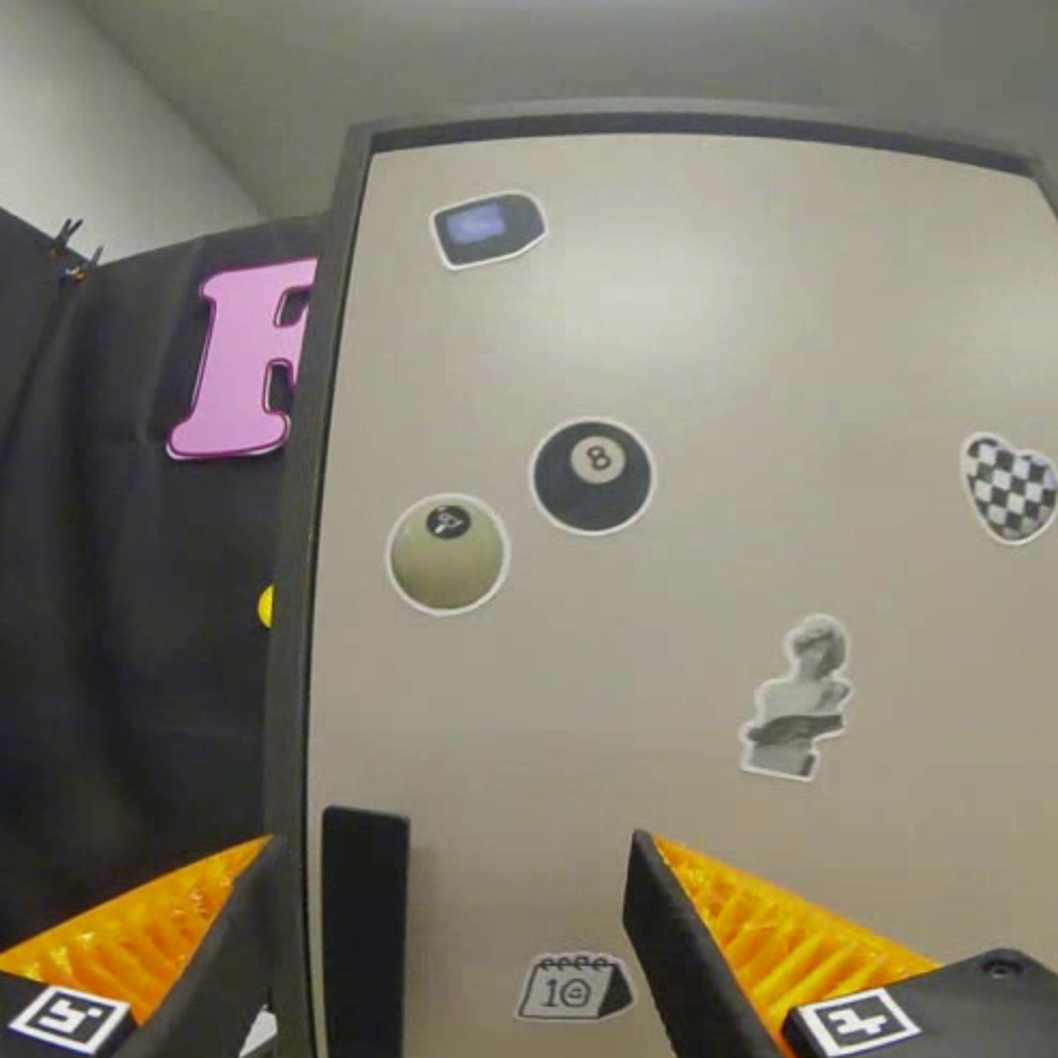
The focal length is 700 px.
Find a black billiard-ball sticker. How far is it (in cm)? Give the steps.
Pixel: (592, 470)
Endpoints: (532, 477), (654, 477)
Apparent size = 654 - 532 = 122 px
Physical size ≈ 4.5 cm
Distance from the camera = focal length · physical size / apparent size = 700 · 4.5 / 122 = 25.8 cm
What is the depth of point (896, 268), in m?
0.242
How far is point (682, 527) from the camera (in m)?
0.245
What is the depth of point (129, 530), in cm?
75.4
